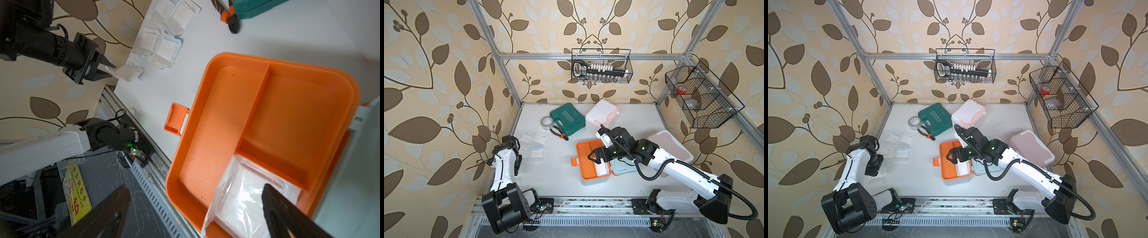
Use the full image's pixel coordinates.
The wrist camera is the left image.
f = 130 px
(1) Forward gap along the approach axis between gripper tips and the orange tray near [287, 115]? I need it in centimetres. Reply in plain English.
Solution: Measured along the approach axis, the fingertips are short of the orange tray near [287, 115] by 7.9 cm.
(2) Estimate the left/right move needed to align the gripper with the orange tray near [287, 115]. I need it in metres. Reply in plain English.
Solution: Seen from the wrist camera, the orange tray near [287, 115] is offset from the fingertips by 0.111 m right.
